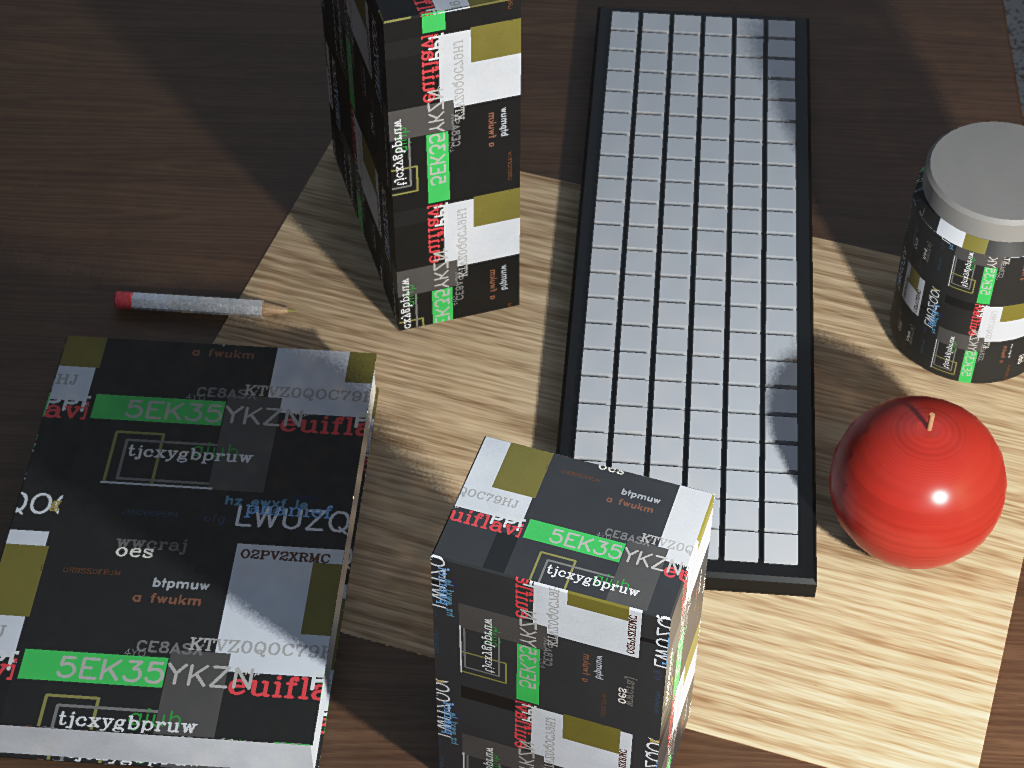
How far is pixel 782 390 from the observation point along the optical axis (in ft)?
3.60

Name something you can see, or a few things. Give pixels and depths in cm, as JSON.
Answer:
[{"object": "pencil", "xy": [197, 304], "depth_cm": 114.9}]

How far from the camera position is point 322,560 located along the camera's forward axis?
3.306 feet

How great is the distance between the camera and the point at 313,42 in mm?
1313

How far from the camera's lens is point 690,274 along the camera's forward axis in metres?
1.16

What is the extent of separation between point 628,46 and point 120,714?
54.2 centimetres

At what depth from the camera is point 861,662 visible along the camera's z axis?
100.3cm

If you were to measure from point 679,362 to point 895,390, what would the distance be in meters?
0.12

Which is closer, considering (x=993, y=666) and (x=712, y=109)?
(x=993, y=666)

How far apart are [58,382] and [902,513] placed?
426mm

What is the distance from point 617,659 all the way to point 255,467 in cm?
26.5

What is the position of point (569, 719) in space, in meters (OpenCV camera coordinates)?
(0.024, 0.141, 0.895)

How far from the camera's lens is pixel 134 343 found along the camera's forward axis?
1.10 m

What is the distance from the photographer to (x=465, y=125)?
1054mm

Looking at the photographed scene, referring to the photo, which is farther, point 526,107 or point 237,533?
point 526,107

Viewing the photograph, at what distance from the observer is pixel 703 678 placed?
1.00m

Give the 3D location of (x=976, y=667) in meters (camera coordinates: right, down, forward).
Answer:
(0.218, 0.133, 1.001)

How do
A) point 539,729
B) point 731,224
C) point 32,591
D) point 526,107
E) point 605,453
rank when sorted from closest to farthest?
1. point 539,729
2. point 32,591
3. point 605,453
4. point 731,224
5. point 526,107
